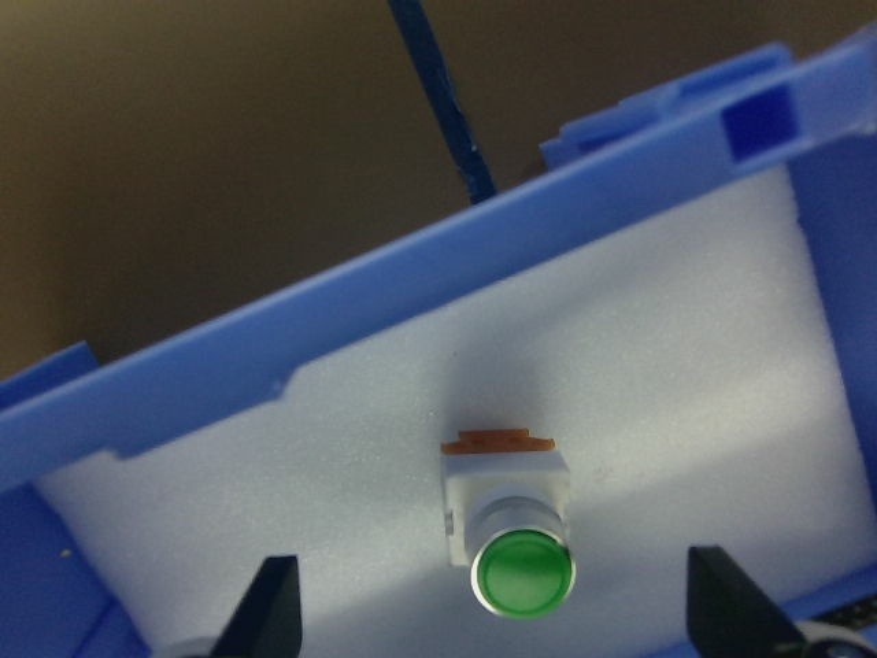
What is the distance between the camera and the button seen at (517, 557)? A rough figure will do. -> It's 17 cm away.
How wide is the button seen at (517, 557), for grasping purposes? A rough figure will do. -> I'd estimate 3 cm.
